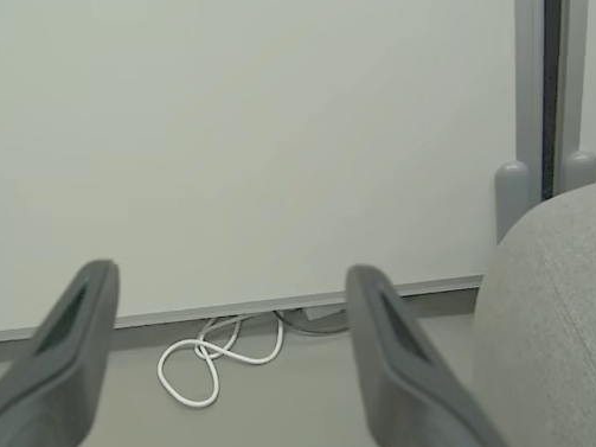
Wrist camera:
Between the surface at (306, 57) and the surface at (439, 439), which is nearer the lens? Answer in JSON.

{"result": "surface at (439, 439)"}

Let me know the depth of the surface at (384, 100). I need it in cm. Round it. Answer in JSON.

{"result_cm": 70}

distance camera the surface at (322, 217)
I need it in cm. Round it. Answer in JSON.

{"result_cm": 78}

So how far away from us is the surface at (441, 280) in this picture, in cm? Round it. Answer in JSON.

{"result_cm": 83}

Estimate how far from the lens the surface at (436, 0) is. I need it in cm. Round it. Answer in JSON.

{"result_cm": 65}

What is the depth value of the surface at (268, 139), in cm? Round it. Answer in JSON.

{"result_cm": 73}

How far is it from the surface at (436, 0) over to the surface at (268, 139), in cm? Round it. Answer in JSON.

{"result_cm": 24}

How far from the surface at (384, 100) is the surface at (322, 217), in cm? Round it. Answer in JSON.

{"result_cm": 17}

